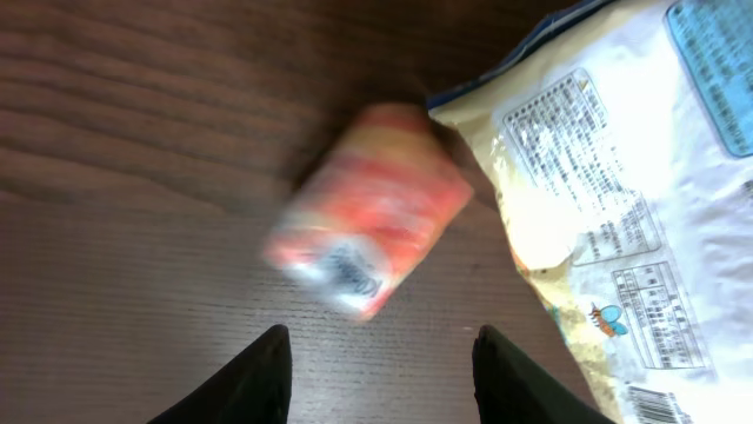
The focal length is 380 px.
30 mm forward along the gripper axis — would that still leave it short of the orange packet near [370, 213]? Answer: Yes.
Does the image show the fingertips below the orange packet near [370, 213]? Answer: Yes.
